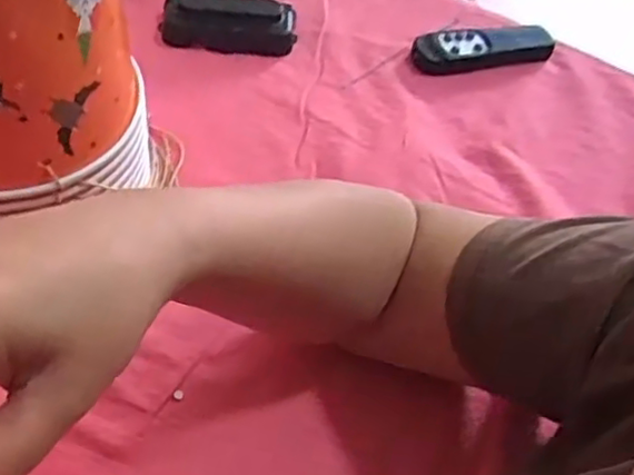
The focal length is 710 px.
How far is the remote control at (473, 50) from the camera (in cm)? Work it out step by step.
Edges: (410, 56), (555, 42)
Actual size parallel to the image plane ≈ 11.7 cm
Size in the image = √((555 − 410)² + (56 − 42)²) = 146 px
Distance = focal length × actual size ÷ size in the image = 710 × 11.7 ÷ 146 = 56.9 cm
